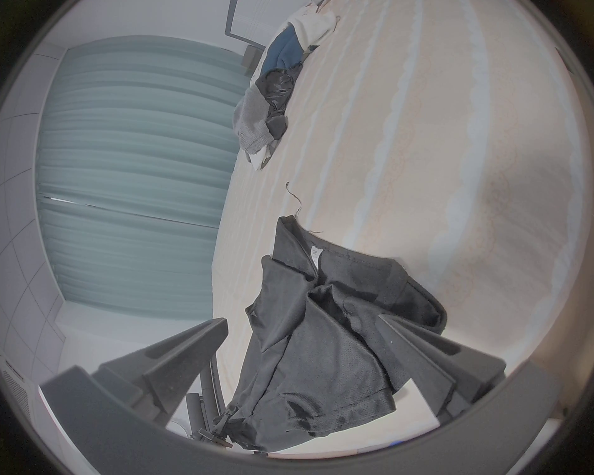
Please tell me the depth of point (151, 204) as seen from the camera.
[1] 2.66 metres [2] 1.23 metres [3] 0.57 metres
2
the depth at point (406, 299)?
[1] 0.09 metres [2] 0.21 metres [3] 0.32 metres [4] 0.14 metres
1
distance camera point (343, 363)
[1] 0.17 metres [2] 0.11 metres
2
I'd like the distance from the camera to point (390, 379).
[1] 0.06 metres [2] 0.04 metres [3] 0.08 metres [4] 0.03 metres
3
